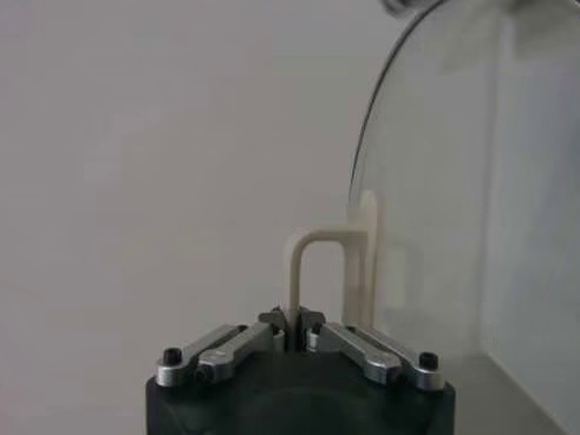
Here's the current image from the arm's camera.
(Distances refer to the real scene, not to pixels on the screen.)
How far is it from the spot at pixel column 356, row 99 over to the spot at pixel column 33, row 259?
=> 59.9 cm
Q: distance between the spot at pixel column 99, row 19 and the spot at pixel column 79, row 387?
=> 62.8 cm
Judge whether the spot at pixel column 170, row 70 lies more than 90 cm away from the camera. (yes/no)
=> no
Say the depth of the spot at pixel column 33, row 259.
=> 65.0 cm
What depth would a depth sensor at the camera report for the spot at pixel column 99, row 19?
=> 57.8 cm
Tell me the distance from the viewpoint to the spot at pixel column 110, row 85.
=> 59.7 cm
